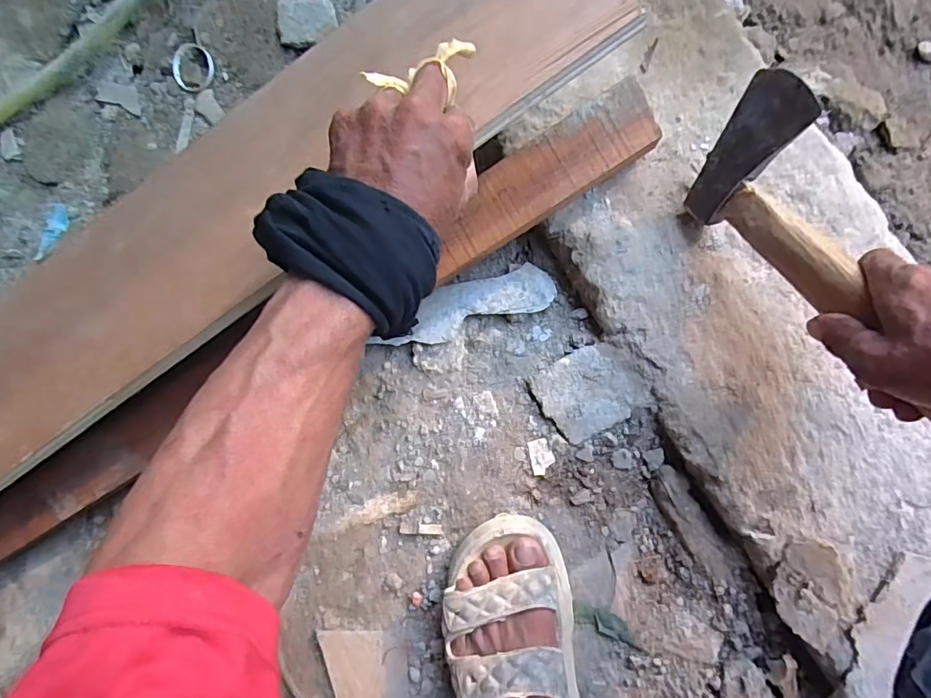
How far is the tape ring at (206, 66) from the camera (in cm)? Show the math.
Opposite edges: (193, 42), (193, 94)
Real size ≈ 6.2 cm
Size in pixels = 94 − 42 = 52 px
Focal length ≈ 500 px
Depth = focal length × real size / size in pixels = 500 × 6.2 / 52 = 59.6 cm
